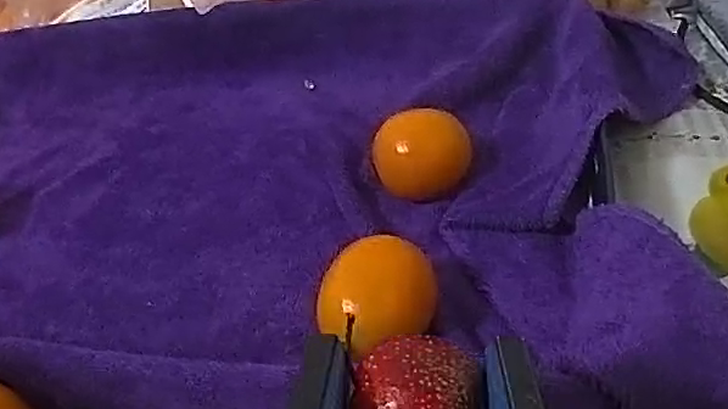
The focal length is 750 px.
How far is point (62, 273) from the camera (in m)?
0.246
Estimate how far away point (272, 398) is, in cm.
16.1
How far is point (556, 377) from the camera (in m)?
0.151
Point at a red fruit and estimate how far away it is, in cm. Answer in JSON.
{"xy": [415, 386], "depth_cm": 10.3}
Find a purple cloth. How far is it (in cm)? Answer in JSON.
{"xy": [172, 167], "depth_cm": 29.3}
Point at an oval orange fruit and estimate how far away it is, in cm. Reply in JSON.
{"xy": [382, 287], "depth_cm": 19.2}
